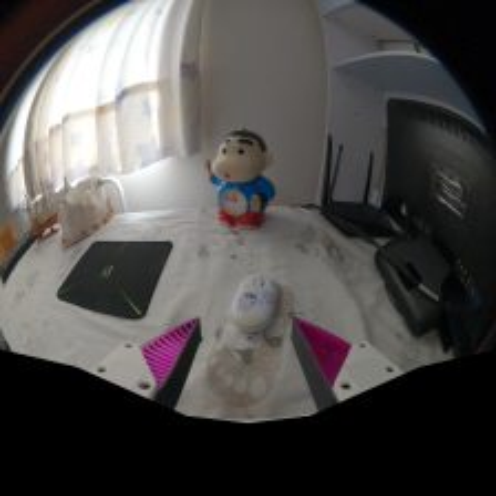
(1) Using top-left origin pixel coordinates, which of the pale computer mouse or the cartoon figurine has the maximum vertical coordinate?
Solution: the pale computer mouse
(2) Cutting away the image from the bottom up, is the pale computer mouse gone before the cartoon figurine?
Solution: yes
